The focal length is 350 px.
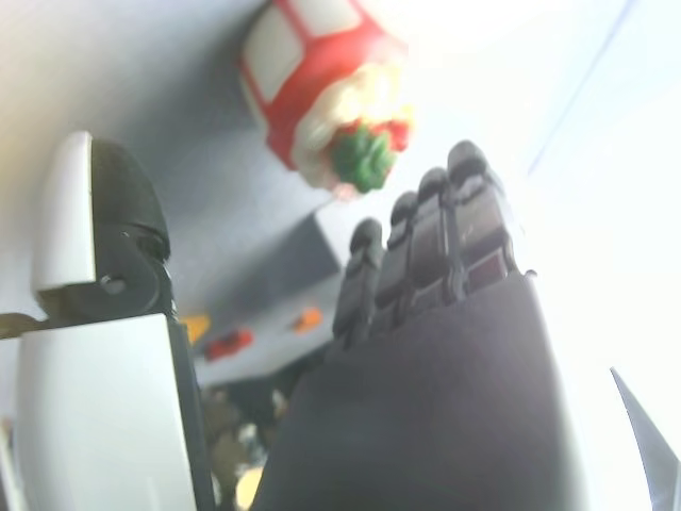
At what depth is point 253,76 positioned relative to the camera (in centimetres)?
12.1

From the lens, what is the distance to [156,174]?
159 mm

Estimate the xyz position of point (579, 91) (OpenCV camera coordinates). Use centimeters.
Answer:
(19.1, -16.0, 30.8)

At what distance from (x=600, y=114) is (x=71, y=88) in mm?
382

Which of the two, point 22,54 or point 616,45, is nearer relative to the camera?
point 22,54

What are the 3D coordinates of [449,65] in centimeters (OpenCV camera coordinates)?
(4.8, -11.7, 19.8)

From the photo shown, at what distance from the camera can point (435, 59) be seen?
0.19 m

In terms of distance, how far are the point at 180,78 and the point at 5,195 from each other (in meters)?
0.08

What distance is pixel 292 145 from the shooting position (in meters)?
0.12

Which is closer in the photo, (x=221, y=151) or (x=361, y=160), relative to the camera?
(x=361, y=160)

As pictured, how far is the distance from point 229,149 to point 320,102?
76mm

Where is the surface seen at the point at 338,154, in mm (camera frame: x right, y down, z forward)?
(-8, -39, 117)

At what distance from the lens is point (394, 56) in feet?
0.39

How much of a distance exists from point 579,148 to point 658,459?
44.9 cm

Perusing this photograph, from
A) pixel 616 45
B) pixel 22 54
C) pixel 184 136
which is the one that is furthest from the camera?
pixel 616 45

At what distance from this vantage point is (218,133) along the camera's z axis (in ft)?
0.51

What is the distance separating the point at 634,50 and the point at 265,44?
294 mm

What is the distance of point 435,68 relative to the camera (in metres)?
0.19

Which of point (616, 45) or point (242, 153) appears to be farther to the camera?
point (616, 45)

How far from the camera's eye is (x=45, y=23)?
9.3 centimetres

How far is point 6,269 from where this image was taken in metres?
0.16

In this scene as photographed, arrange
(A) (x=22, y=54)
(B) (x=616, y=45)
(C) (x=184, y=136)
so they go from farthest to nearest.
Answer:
(B) (x=616, y=45) → (C) (x=184, y=136) → (A) (x=22, y=54)

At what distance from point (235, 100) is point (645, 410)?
0.64m
